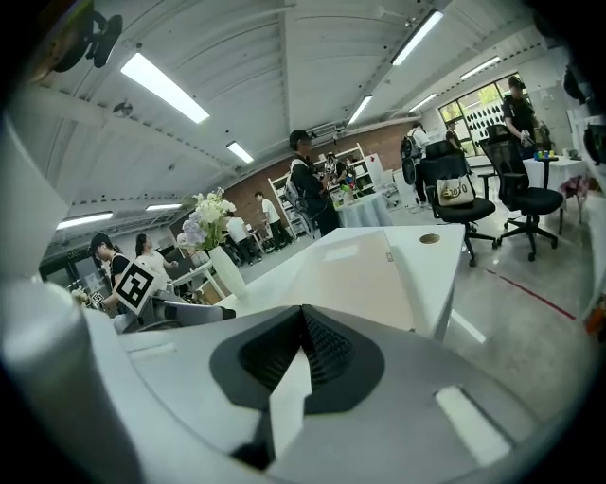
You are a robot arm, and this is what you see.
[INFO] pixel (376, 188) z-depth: 407 centimetres
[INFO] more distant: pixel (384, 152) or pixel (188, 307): pixel (384, 152)
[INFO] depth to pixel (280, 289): 47 centimetres
